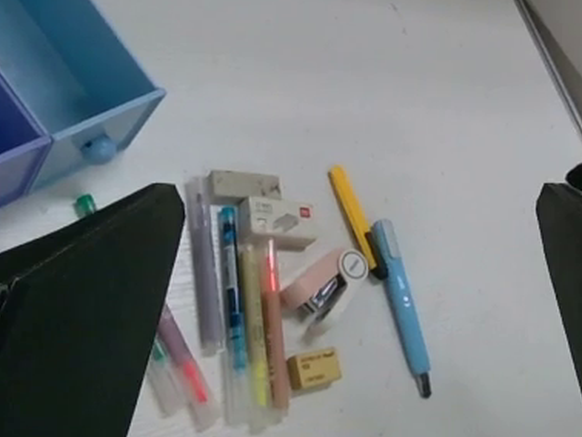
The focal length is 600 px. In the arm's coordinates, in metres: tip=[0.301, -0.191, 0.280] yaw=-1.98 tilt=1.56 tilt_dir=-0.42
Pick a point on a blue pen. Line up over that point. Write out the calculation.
Blue pen: at (399, 291)
Spot straight below the gripper: (85, 411)
Gap right in the image ~ 0.206 m
Gap up in the image ~ 0.115 m
Image right, in the arm's axes = (cos(yaw), sin(yaw)) = (cos(-1.98), sin(-1.98)) = (-0.398, -0.917)
Image up, in the arm's axes = (-sin(yaw), cos(yaw)) = (0.917, -0.398)
Move = gap right * image right + gap up * image up = 0.206 * (-0.398, -0.917) + 0.115 * (0.917, -0.398) = (0.023, -0.235) m
Target = tip + move = (0.301, -0.191) + (0.023, -0.235) = (0.324, -0.426) m
Distance to move = sqrt(0.023**2 + (-0.235)**2) = 0.236 m
Already lined up (within 0.02 m)? 0.236 >= 0.02, so no
